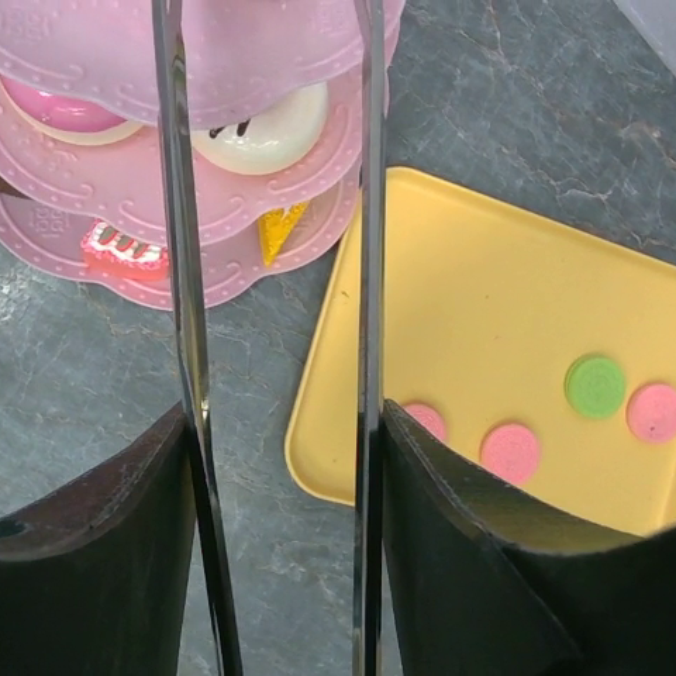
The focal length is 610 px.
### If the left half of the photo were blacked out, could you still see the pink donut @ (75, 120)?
no

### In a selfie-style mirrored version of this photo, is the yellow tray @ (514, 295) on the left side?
yes

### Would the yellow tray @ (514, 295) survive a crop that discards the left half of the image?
yes

